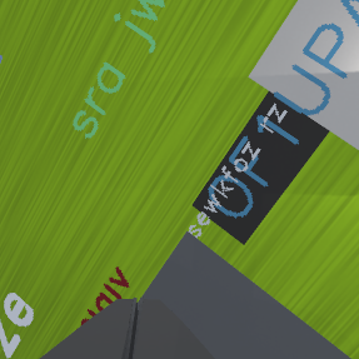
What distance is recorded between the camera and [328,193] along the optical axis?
0.342 ft

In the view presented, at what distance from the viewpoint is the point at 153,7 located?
0.374 feet

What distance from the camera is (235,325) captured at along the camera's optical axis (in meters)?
0.117

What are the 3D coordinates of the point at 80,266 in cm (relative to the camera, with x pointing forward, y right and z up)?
(13.2, -3.1, -2.7)

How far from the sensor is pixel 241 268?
11.4cm

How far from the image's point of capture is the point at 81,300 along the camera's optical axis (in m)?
0.134

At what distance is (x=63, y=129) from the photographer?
0.421 feet

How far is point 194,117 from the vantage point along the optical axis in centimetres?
11.4

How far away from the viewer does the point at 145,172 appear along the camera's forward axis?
0.121 meters

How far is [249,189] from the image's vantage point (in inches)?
4.37
